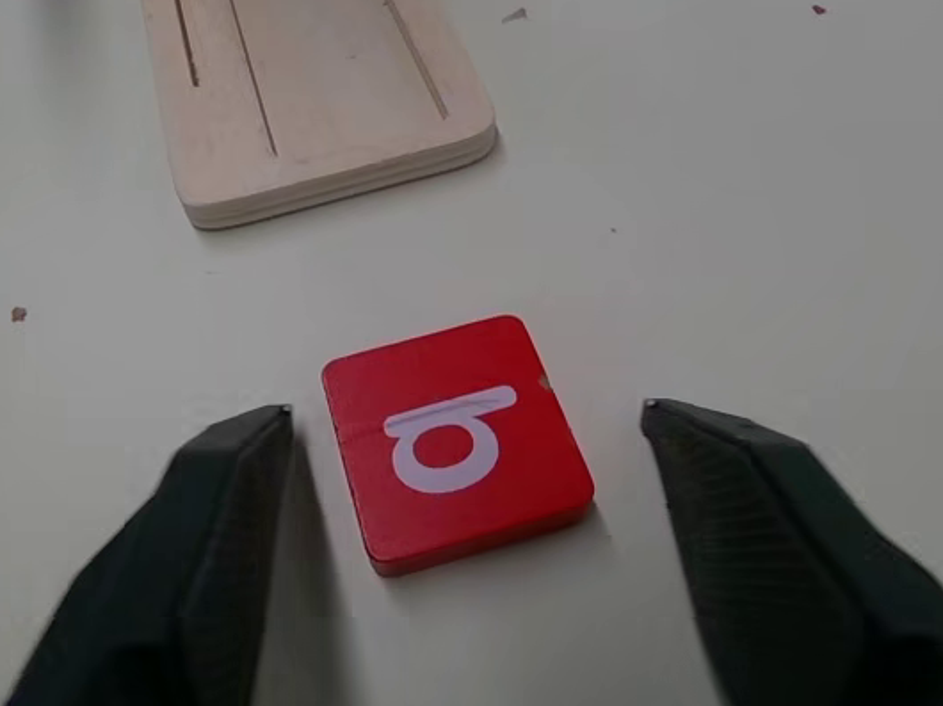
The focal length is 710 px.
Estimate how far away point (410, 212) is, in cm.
13.6
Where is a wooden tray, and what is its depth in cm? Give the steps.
Pixel: (315, 77)
Opposite edges: (158, 84), (452, 32)
Size in the image = √((452 − 158)² + (84 − 32)²) = 299 px
Real size ≈ 6.4 cm
Distance from the camera = focal length × real size ÷ size in the image = 710 × 6.4 ÷ 299 = 15.2 cm
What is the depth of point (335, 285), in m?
0.13
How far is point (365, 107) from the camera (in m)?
0.14
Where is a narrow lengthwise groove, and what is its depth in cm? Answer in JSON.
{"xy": [427, 77], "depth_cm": 14.7}
